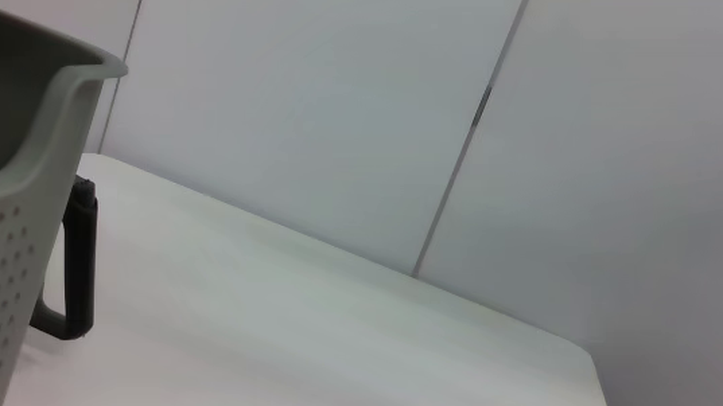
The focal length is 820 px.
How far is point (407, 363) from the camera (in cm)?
64.7
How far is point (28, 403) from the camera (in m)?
0.426
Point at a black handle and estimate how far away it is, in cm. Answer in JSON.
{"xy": [82, 207], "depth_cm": 43.7}
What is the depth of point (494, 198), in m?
0.846
